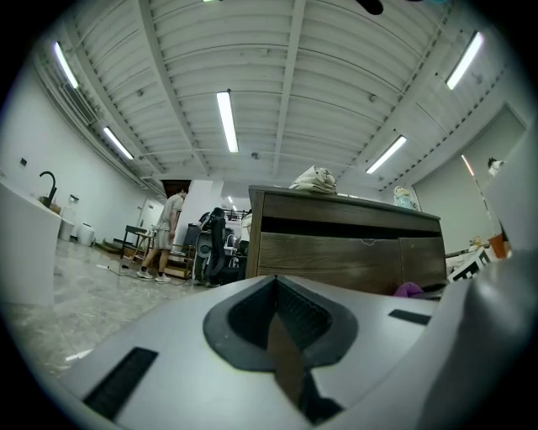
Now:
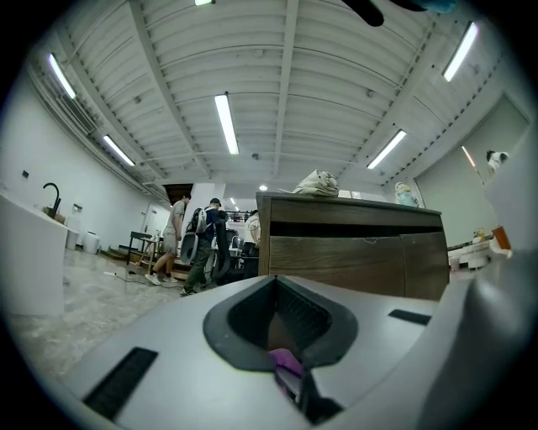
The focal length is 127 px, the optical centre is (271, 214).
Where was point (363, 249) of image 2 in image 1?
[360, 250]
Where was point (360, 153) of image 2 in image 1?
[359, 157]
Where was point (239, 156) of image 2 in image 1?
[239, 155]
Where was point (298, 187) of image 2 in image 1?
[295, 183]
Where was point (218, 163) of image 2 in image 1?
[217, 160]
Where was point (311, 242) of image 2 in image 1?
[305, 240]
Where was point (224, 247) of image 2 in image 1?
[218, 245]
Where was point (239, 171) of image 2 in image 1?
[237, 170]
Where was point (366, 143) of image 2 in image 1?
[367, 147]
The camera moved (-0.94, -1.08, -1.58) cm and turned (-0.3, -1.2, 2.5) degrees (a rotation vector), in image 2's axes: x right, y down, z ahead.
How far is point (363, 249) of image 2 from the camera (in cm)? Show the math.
In image 1: (360, 250)
Lens distortion: too large to triangulate
Depth: about 24.9 cm
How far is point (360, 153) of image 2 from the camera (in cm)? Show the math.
In image 1: (359, 157)
Lens distortion: too large to triangulate
Depth: about 244.7 cm
